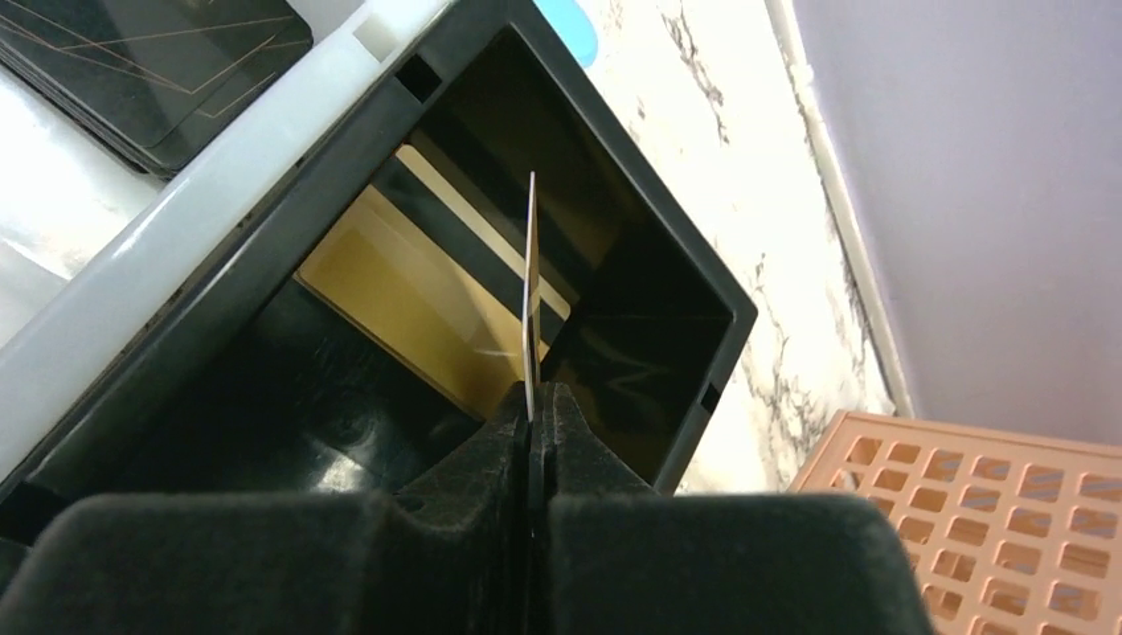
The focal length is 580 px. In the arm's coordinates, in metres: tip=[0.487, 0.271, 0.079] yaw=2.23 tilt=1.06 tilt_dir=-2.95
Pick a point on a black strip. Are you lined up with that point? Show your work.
Black strip: at (422, 208)
Where the gripper would land if it went straight down: (453, 380)
Error right in the picture ≈ -0.013 m
Error up in the picture ≈ 0.053 m
Picture right, in the arm's axes = (cos(yaw), sin(yaw)) = (cos(2.23), sin(2.23)) = (-0.612, 0.790)
Picture up, in the arm's axes = (-sin(yaw), cos(yaw)) = (-0.790, -0.612)
Move = error right * picture right + error up * picture up = -0.013 * (-0.612, 0.790) + 0.053 * (-0.790, -0.612) = (-0.034, -0.043) m
New position = tip + move = (0.487, 0.271) + (-0.034, -0.043) = (0.453, 0.228) m
Distance to move = sqrt((-0.034)^2 + (-0.043)^2) = 0.055 m
Lined up (within 0.02 m)? 0.055 >= 0.02, so no
